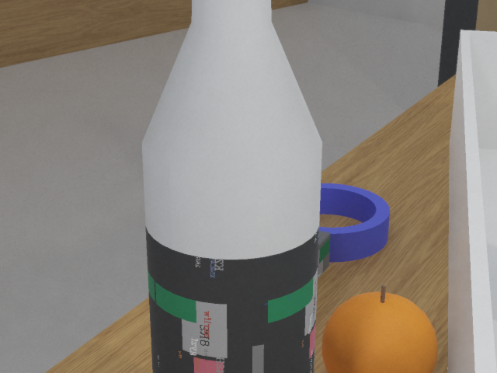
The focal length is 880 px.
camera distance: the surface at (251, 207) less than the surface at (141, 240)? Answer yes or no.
yes

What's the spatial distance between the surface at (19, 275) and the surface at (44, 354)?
The distance is about 36.2 centimeters.

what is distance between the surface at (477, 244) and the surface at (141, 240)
It's about 191.8 centimeters.

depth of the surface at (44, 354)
That's 182.2 centimeters.

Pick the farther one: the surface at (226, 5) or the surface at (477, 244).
The surface at (477, 244) sits farther back.

